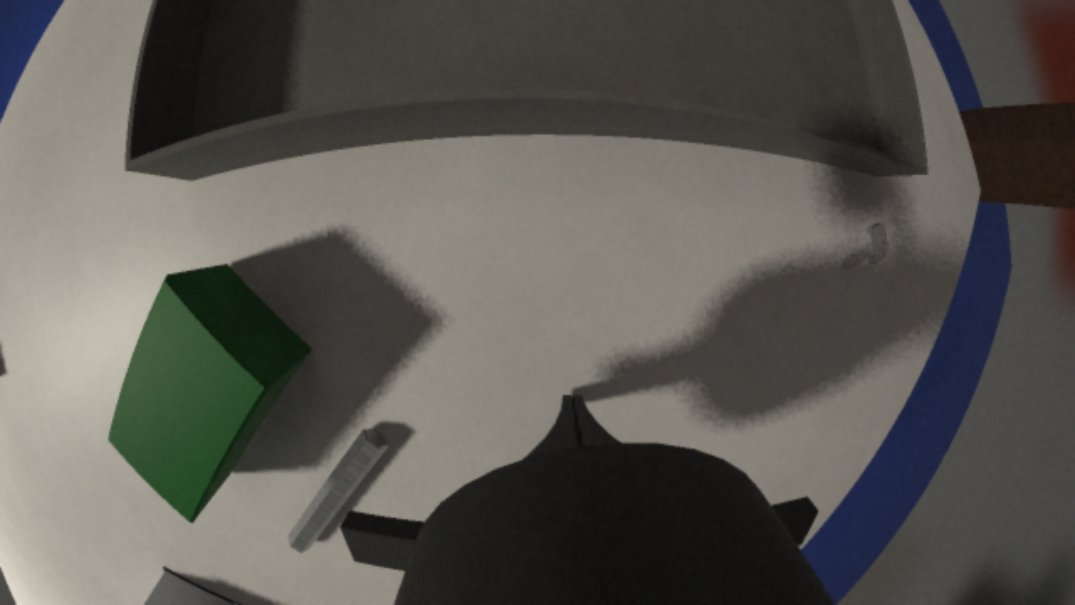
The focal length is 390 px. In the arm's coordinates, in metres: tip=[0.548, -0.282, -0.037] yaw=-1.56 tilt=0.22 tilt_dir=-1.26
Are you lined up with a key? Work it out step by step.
Key: pixel (870, 247)
Where the gripper would land: (569, 398)
Gap right in the picture ≈ 0.159 m
Gap up in the picture ≈ 0.055 m
Picture right, in the arm's axes = (cos(yaw), sin(yaw)) = (cos(-1.56), sin(-1.56)) = (0.011, -1.000)
Picture up, in the arm's axes = (-sin(yaw), cos(yaw)) = (1.000, 0.011)
Move = gap right * picture right + gap up * picture up = 0.159 * (0.011, -1.000) + 0.055 * (1.000, 0.011) = (0.057, -0.158) m
New position = tip + move = (0.548, -0.282) + (0.057, -0.158) = (0.605, -0.440) m
Distance to move = sqrt(0.057^2 + (-0.158)^2) = 0.168 m
Lined up (within 0.02 m)? 0.168 >= 0.02, so no
